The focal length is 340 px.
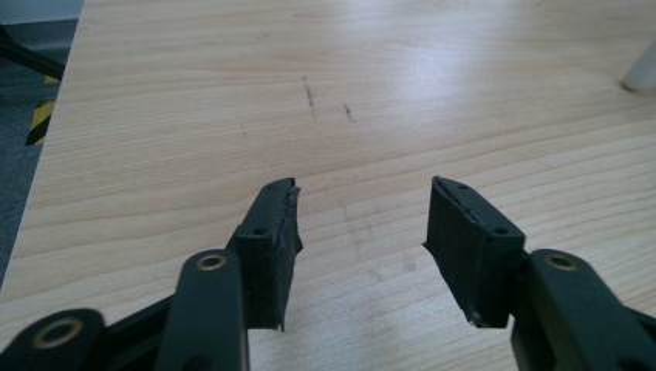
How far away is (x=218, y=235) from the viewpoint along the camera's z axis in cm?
15.5

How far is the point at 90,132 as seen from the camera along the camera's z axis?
18.8cm

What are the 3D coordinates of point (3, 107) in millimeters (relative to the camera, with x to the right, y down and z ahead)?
(-905, -219, 932)

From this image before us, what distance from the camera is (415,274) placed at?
148 millimetres

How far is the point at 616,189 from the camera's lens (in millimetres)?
182

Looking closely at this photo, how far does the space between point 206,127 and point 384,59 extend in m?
0.13

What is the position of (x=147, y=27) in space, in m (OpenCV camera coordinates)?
(-0.136, -0.120, 0.252)

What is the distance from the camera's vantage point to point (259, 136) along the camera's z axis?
7.54 inches

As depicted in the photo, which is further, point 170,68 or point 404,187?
point 170,68

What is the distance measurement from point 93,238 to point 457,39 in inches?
10.75

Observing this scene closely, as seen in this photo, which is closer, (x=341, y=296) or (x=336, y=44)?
(x=341, y=296)

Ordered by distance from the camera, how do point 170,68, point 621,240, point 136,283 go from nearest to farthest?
1. point 136,283
2. point 621,240
3. point 170,68

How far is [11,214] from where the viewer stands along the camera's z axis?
0.74m

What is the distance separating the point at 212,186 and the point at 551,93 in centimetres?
22.9

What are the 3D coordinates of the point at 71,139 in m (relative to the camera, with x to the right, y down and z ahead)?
(-0.142, -0.025, 0.184)

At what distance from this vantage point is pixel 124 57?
0.23 meters

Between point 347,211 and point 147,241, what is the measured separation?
0.09 meters

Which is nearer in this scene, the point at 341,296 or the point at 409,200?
the point at 341,296

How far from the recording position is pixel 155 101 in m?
0.20

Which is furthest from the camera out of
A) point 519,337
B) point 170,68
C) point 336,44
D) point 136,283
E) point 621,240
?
point 336,44

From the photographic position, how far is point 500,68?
0.24 m

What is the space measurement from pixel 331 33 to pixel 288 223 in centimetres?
21.3

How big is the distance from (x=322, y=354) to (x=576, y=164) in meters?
0.18
